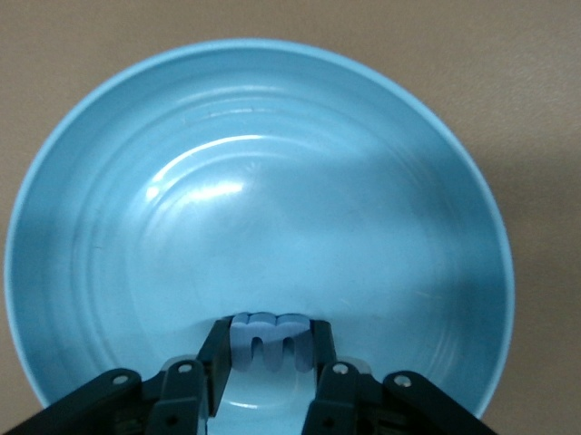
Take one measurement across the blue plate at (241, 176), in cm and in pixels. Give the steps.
Actual size ~ 18.5 cm
Edge pixels: (12, 218), (504, 230)
Apparent size = sqrt((504 - 12)**2 + (230 - 218)**2) = 492 px
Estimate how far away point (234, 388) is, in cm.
16.6
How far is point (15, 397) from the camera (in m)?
0.181
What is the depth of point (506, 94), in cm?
14.3
